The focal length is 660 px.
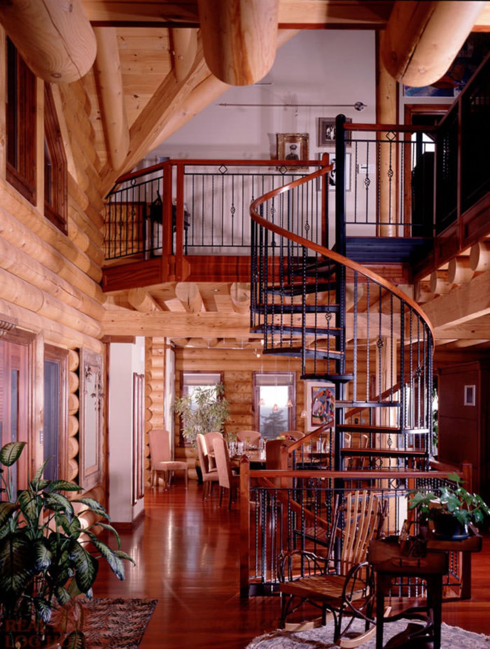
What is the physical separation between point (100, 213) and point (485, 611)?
6.22 metres

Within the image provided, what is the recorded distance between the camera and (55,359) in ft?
20.3

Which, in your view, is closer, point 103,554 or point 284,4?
point 284,4

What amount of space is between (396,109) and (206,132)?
293 cm

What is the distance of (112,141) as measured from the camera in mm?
7660

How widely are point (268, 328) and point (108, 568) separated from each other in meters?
3.04

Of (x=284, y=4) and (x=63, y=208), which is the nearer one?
(x=284, y=4)

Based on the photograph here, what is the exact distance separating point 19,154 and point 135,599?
3837mm

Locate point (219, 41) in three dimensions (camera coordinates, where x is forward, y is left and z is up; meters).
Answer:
(1.81, 0.07, 0.78)

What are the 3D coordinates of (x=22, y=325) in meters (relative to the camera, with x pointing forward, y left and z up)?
(5.00, 1.68, -0.01)

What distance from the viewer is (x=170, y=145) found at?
10.2 metres

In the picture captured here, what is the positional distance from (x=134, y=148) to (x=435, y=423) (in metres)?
8.72

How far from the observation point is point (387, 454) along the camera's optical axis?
20.6ft

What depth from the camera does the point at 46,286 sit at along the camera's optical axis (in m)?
5.67

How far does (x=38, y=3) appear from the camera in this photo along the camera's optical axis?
1746 mm

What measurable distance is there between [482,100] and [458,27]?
17.8 feet

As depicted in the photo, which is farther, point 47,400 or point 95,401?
point 95,401

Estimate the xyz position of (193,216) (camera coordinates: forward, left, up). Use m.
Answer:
(9.71, 0.76, 1.58)

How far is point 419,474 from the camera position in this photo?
5949mm

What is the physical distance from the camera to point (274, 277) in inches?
292

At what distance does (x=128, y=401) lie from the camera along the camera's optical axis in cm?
889

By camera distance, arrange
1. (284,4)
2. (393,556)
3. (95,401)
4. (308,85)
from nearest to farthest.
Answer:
(284,4)
(393,556)
(95,401)
(308,85)

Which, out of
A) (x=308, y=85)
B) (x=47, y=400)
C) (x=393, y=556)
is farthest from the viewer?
(x=308, y=85)
